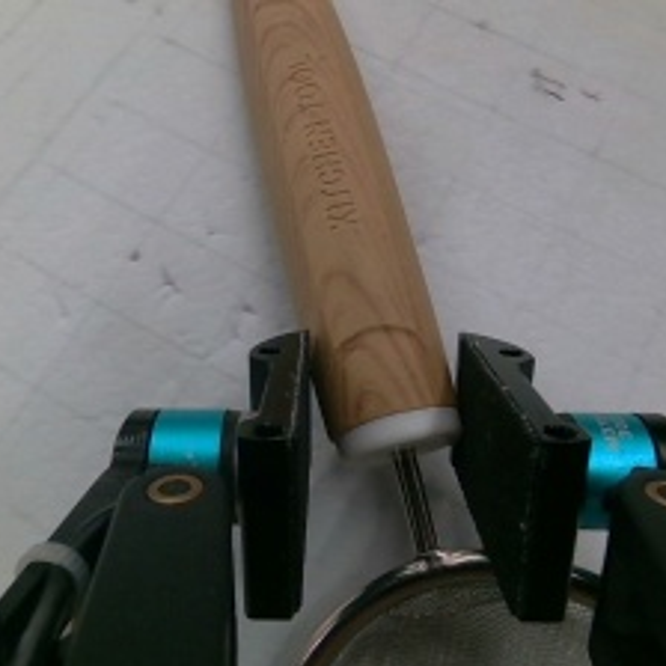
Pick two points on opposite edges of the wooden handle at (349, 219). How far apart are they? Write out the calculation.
Actual size ≈ 1.9 cm
Edge pixels: (282, 237), (400, 207)
Apparent size = √((400 - 282)² + (237 - 207)²) = 122 px
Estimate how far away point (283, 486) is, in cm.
7.1
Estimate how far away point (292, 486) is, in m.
0.071
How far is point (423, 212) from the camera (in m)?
0.131
